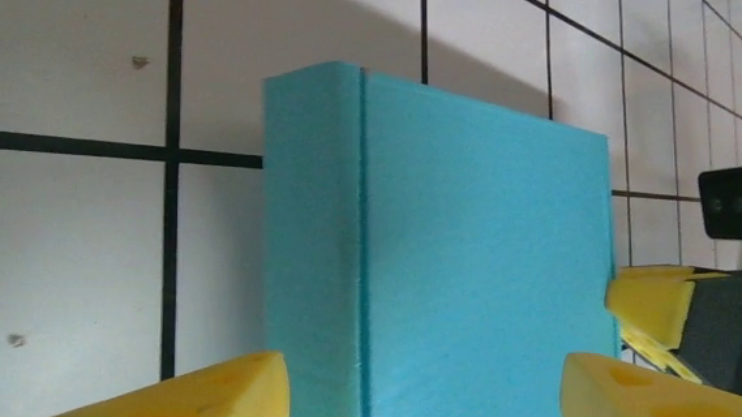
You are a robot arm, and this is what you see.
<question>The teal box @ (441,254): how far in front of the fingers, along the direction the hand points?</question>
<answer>5.4cm</answer>
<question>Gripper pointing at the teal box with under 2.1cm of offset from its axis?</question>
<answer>Yep</answer>
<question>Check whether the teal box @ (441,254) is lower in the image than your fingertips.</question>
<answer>Nope</answer>
